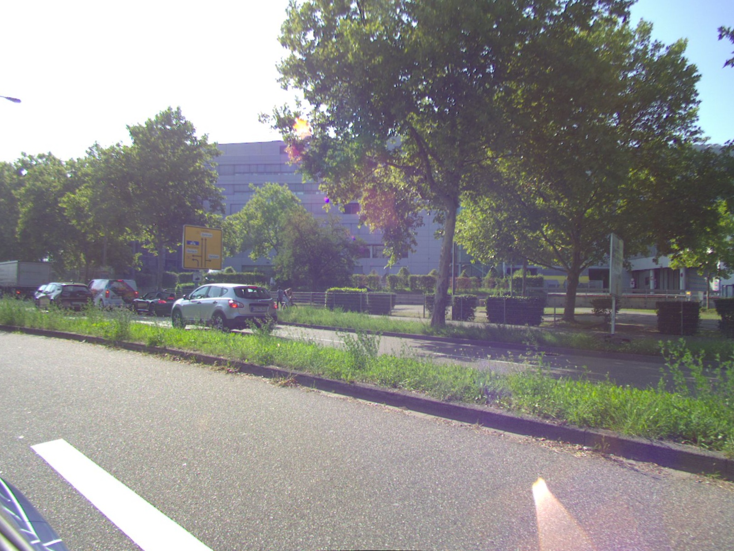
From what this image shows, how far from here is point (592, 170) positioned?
1234cm

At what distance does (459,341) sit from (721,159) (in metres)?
14.8

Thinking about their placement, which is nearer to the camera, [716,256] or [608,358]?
[608,358]

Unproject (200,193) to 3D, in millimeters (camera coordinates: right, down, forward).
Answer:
(-12174, -5830, 33727)

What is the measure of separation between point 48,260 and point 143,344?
5256 cm

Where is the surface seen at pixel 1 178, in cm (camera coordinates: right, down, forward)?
(-4147, -1072, 5303)

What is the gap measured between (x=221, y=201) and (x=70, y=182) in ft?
61.9

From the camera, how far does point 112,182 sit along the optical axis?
96.4ft

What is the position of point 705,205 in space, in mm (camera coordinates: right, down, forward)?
(13652, -2751, 18094)

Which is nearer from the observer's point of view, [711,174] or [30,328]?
[30,328]

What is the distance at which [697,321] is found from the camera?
17764 millimetres

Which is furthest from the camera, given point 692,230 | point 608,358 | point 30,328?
point 692,230

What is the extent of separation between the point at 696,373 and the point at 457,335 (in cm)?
645

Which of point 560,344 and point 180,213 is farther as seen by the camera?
point 180,213

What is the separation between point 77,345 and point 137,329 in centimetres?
132

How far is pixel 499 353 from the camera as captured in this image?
37.5 feet

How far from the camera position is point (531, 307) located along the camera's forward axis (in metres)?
22.1

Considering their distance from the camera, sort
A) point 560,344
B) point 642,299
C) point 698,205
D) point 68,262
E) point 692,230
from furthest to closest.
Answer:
point 68,262 > point 642,299 > point 698,205 > point 692,230 > point 560,344

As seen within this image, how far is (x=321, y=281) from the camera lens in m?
48.4

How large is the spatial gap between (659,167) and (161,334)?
2151cm

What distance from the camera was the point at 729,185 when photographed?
59.7 feet

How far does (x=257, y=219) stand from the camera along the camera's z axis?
2388 inches

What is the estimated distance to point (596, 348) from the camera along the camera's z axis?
11506 mm
